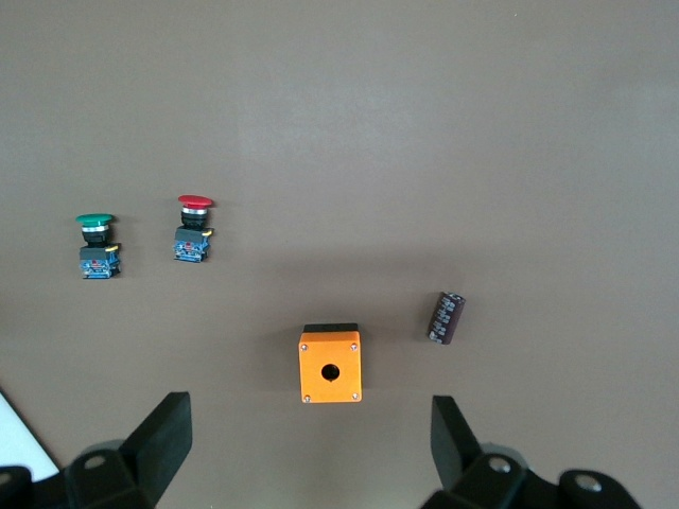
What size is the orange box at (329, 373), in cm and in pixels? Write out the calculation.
Physical size ≈ 9.4 cm
Edges: (328, 325), (331, 402)
Size in pixels = √((331 − 328)² + (402 − 325)²) = 77 px
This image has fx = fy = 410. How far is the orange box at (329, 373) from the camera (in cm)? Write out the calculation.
Depth = focal length × physical size / size in pixels = 410 × 9.4 / 77 = 50.1 cm
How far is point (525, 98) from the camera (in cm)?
48.5
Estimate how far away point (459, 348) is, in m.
0.549
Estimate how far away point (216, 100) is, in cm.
48.8
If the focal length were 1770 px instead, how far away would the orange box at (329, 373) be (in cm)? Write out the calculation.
Depth = focal length × physical size / size in pixels = 1770 × 9.4 / 77 = 216.1 cm
